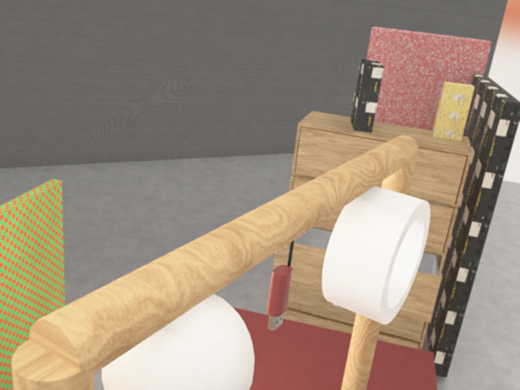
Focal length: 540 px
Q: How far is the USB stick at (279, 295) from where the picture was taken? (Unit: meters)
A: 0.34 meters
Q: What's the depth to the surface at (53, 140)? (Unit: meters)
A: 3.46 meters
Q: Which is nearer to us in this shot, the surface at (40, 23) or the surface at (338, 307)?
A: The surface at (338, 307)
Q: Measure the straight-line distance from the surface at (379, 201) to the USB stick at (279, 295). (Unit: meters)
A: 0.12 meters
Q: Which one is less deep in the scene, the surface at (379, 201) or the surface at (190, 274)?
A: The surface at (190, 274)
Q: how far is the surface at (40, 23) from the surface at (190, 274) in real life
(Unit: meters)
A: 3.37 meters
